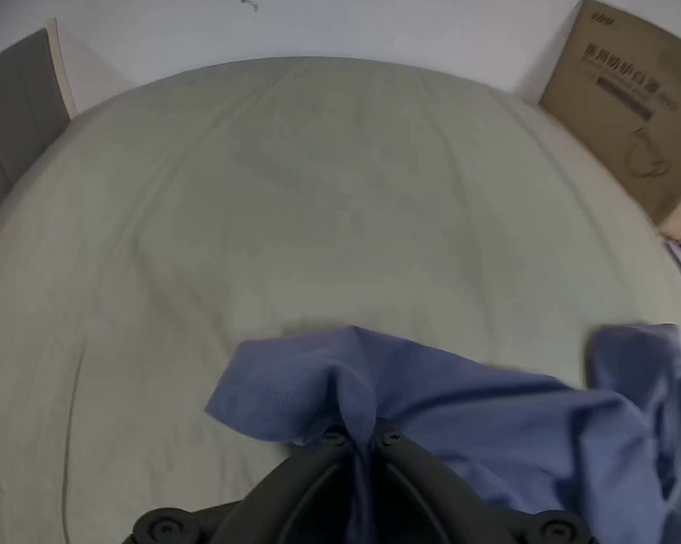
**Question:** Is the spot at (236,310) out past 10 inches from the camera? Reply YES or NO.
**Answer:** NO.

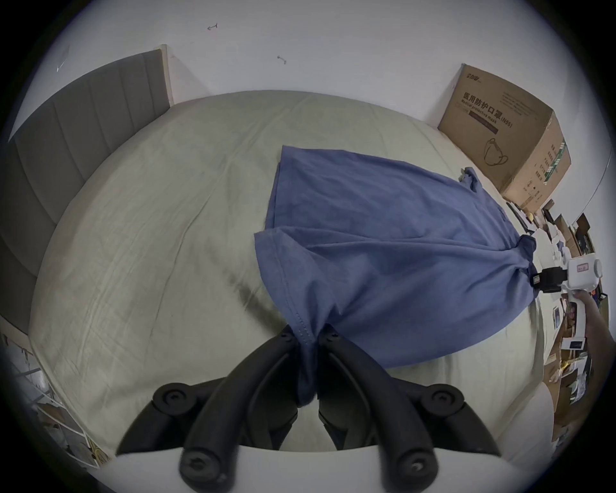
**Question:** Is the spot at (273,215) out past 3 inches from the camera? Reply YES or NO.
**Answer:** YES.

